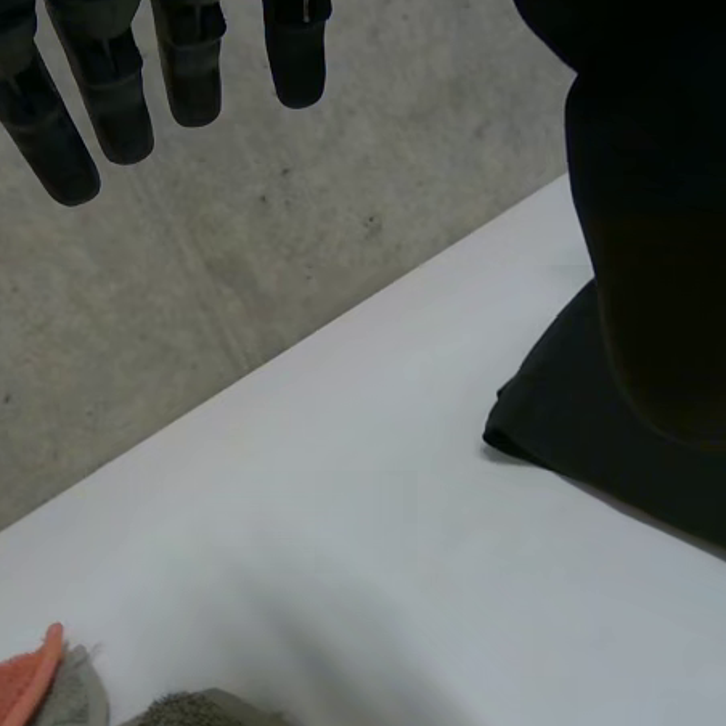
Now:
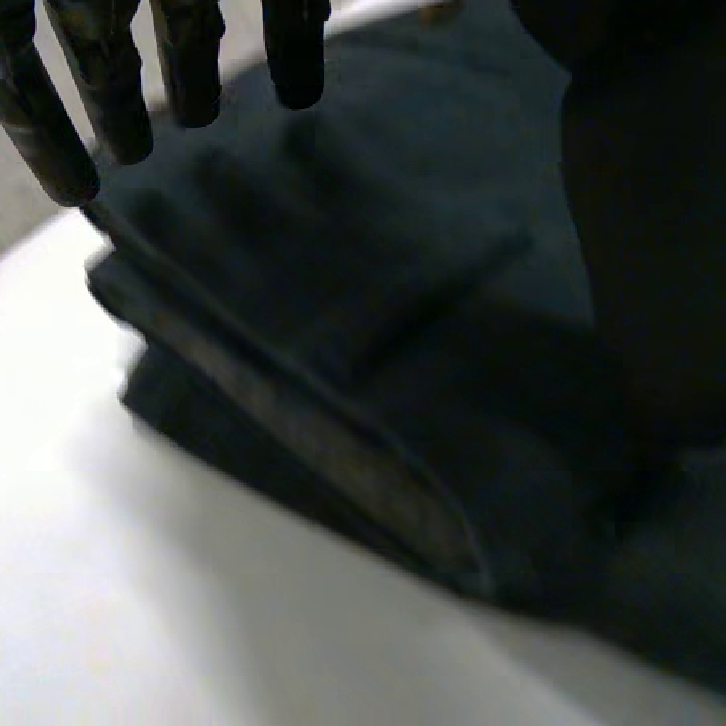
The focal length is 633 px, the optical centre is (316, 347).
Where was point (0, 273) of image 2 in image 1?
[291, 364]
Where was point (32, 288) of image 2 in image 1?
[330, 377]
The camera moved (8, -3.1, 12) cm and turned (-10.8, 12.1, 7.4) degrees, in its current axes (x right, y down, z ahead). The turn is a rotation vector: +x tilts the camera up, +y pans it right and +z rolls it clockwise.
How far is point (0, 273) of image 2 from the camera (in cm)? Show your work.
In image 1: (291, 364)
Lens distortion: small
With the camera's turn undone = (291, 364) rotated by (10.8, -12.1, -7.4) degrees = (147, 254)
Shift in x = 147 - 0 = 147 px
Pixels from centre = 147 - 316 = -169 px
Depth = (focal length * move right - pixels from centre * move ahead) / shift = (633 * 8 - (-169) * 12) / 147 = (5064 - (-2028)) / 147 = 7092 / 147 = 48.2 cm
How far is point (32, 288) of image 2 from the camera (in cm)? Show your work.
In image 1: (330, 377)
Lens distortion: small
With the camera's turn undone = (330, 377) rotated by (10.8, -12.1, -7.4) degrees = (190, 263)
Shift in x = 190 - 32 = 158 px
Pixels from centre = 190 - 316 = -126 px
Depth = (focal length * move right - pixels from centre * move ahead) / shift = (633 * 8 - (-126) * 12) / 158 = (5064 - (-1512)) / 158 = 6576 / 158 = 41.6 cm
